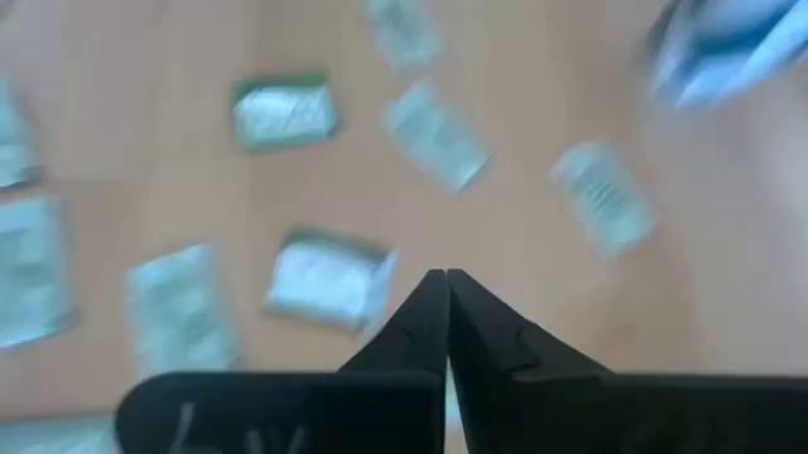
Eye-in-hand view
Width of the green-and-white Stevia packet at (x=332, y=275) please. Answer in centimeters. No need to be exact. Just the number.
5
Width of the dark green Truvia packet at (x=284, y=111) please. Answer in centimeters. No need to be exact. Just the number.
5
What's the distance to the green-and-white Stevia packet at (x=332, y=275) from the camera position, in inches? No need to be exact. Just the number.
8
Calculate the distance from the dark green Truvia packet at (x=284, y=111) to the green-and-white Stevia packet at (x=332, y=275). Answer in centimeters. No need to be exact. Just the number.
9
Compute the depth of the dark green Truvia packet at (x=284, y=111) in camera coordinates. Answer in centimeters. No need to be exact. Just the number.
21
